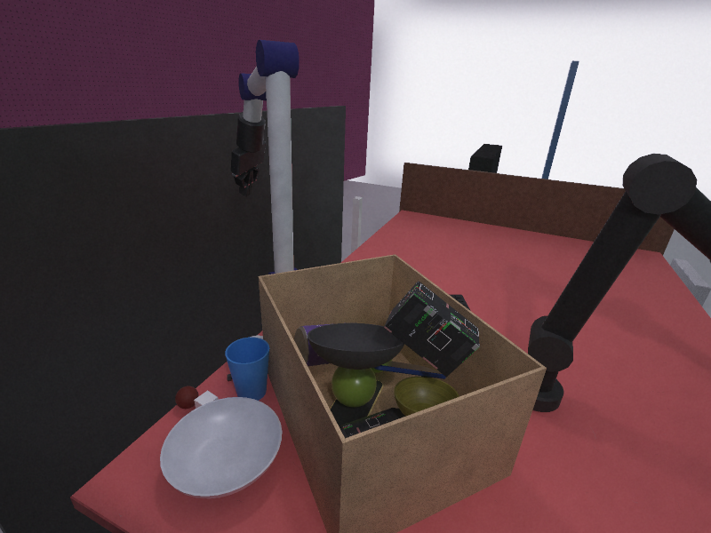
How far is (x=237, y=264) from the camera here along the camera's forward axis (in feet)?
4.295

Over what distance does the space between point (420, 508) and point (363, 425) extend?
0.140 metres

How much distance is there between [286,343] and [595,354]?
0.753 m

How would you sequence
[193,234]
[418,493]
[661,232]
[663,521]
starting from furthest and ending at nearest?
[661,232] → [193,234] → [663,521] → [418,493]

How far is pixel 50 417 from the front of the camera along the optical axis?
0.825 metres

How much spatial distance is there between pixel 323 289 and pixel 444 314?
0.975 feet

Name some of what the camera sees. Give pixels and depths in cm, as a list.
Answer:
- cup (249, 373): 67.7 cm
- phone (410, 369): 63.2 cm
- box (433, 329): 55.9 cm
- bowl (355, 341): 67.4 cm

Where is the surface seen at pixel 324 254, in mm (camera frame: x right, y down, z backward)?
(-158, -62, -1943)

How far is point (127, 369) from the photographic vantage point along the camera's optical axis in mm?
983

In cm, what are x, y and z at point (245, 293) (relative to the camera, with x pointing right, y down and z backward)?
(-40.4, 10.0, -138.8)

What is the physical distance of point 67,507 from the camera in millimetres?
908

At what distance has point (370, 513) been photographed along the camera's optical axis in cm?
46.9

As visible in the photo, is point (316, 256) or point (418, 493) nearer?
point (418, 493)

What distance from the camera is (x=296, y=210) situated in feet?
5.229

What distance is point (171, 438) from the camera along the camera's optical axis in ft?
1.954

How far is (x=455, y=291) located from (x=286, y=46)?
2.648 feet

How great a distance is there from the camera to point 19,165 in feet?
2.229

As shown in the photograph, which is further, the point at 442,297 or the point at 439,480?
the point at 442,297
